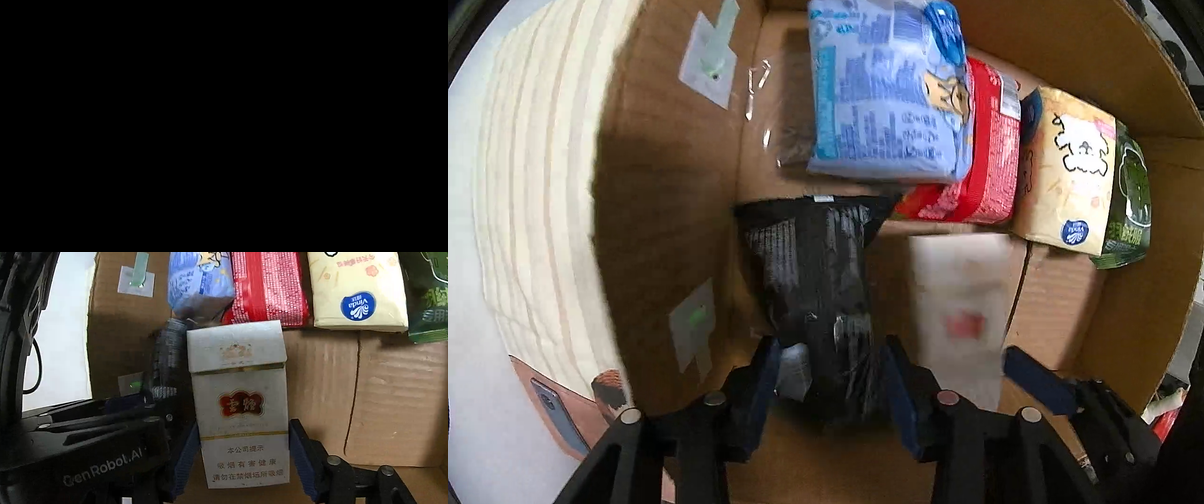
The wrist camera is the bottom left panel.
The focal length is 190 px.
The z-distance from the camera to the blue tissue pack at pixel <199, 264> is 12.1 cm.
From the image, the width of the white cigarette pack at pixel <241, 401> is estimated at 5.6 cm.
Looking at the red pack at pixel <266, 274> and the cream Vinda tissue pack at pixel <353, 264>, the one further back is the red pack.
The open cardboard box at pixel <400, 398> lies at roughly 11.6 cm from the camera.
